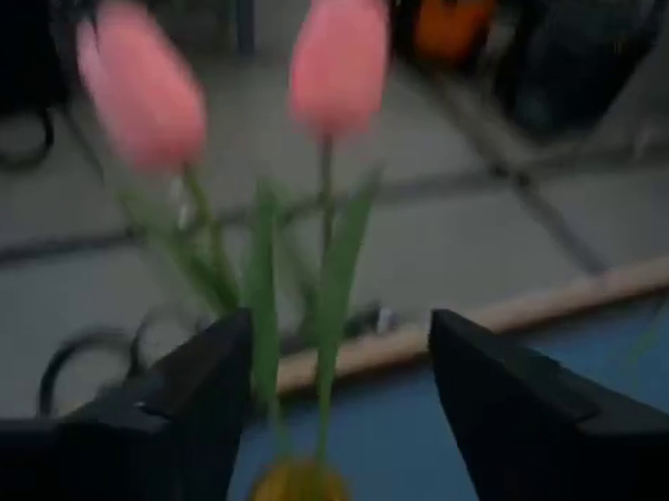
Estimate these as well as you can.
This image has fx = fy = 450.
Suppose the wrist-camera picture is spun 180 degrees. Of the red tulip near (x=144, y=91) or the yellow vase near (x=296, y=480), which ends up closer to the image's bottom?
Answer: the red tulip
With y pointing up, when moving the mouse from the red tulip near (x=144, y=91) to the yellow vase near (x=296, y=480), is the vertical offset negative or positive?
Answer: negative
Looking from the camera, should the label 'the yellow vase near (x=296, y=480) is on the right of the red tulip near (x=144, y=91)' be rejected?
Answer: no
Which direction should a lid resting on the yellow vase near (x=296, y=480) be shifted in the image to cover the red tulip near (x=144, y=91) instead, right or left?
Answer: left
